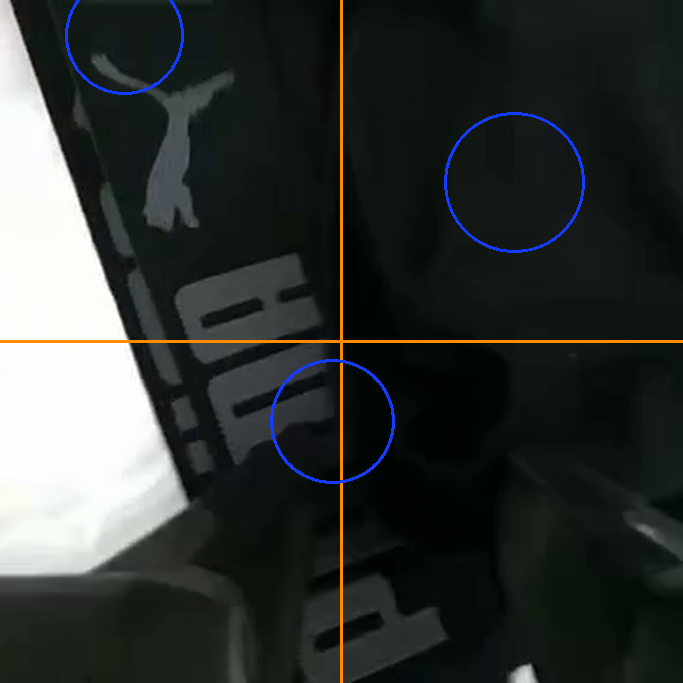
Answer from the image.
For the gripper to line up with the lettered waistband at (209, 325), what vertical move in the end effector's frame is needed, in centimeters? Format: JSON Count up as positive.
{"up_cm": 1.5}
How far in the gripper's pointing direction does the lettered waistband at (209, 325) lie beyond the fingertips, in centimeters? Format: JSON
{"value_cm": 2.7}
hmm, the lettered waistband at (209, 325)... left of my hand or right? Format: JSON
{"value": "left"}
